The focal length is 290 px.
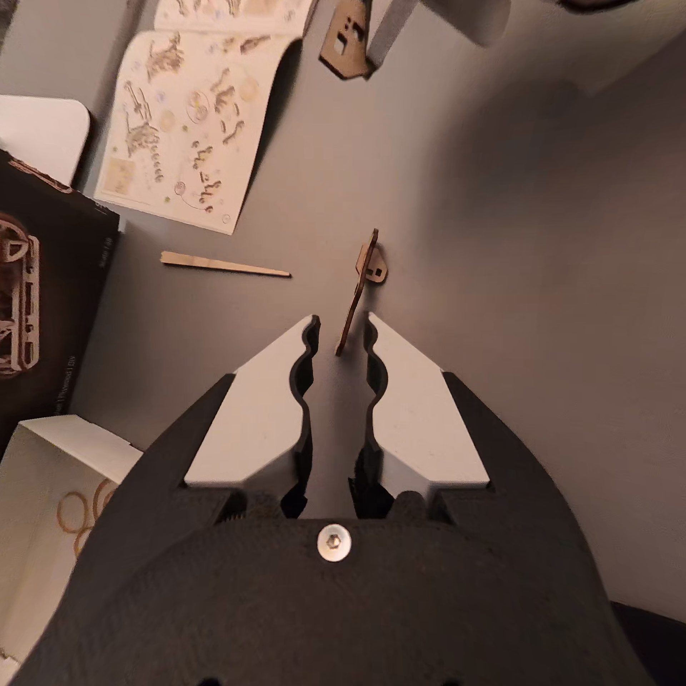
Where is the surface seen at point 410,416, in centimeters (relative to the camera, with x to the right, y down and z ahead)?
(1.9, 2.0, 7.9)

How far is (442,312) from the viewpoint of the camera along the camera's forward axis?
163 mm

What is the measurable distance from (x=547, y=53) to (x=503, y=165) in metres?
0.069

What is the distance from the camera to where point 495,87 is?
0.170 m

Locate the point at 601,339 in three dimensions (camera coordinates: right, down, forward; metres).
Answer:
(0.129, -0.002, 0.144)

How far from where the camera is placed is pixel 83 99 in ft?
0.840

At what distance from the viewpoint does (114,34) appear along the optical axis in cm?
25.5

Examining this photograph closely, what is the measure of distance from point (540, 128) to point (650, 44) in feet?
0.213

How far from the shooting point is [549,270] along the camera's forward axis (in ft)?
0.501

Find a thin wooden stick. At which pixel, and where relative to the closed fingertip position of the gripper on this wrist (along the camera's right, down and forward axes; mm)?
(222,265), offset (-82, -39, 45)

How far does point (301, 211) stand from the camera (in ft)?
0.629

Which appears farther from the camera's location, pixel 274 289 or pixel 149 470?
pixel 274 289

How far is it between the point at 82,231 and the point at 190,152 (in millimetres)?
95

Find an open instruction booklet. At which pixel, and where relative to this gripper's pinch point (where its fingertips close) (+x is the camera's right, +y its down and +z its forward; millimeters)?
(193, 122), offset (-110, -148, 59)

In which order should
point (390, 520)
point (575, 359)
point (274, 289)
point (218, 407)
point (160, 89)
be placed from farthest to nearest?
1. point (160, 89)
2. point (274, 289)
3. point (575, 359)
4. point (218, 407)
5. point (390, 520)

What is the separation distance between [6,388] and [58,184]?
0.134 meters

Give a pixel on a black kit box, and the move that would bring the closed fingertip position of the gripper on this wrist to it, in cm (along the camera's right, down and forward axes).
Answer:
[44,297], offset (-19.7, -1.6, 3.8)

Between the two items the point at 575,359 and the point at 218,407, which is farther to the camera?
the point at 575,359

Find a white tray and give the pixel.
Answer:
(48, 445)

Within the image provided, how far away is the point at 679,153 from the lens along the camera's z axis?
0.144 metres

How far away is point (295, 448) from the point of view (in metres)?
0.071
